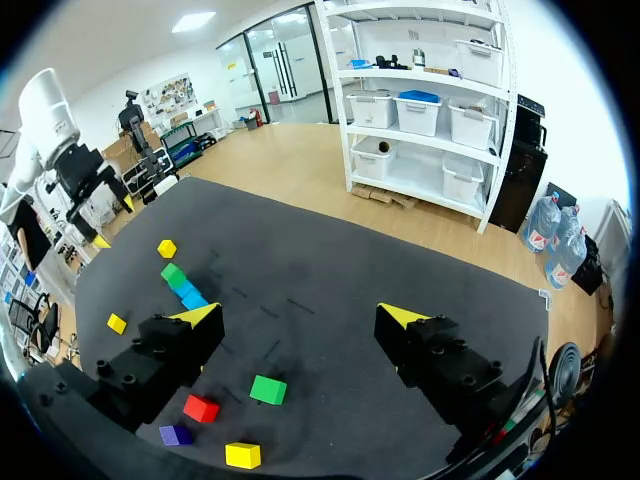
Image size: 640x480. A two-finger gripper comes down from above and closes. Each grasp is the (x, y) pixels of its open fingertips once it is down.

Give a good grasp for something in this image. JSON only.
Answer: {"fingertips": [[161, 260], [178, 243]]}

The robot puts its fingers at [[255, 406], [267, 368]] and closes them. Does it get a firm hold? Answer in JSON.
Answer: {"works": true}

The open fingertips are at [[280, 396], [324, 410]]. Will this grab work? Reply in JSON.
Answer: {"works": false, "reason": "finger_hits_object"}

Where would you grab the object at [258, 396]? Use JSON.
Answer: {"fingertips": [[260, 416], [284, 365]]}

